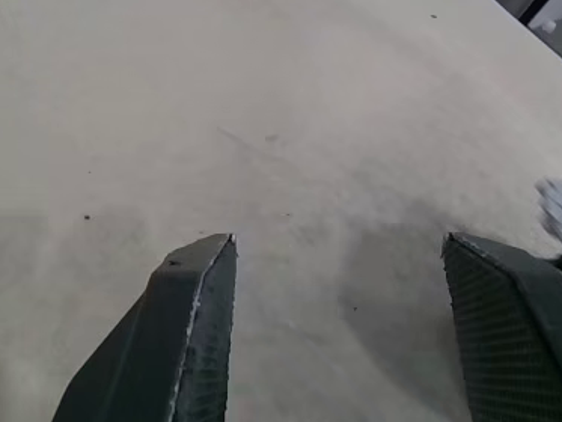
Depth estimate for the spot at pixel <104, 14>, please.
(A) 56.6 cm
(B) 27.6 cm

(B)

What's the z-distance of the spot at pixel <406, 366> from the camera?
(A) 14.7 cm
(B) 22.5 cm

(B)

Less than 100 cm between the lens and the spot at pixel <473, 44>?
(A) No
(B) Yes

(B)

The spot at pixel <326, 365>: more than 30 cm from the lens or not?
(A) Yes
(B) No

(B)

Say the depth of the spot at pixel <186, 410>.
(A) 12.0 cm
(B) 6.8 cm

(B)

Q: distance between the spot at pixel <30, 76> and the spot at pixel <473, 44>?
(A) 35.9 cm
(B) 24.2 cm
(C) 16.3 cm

(A)

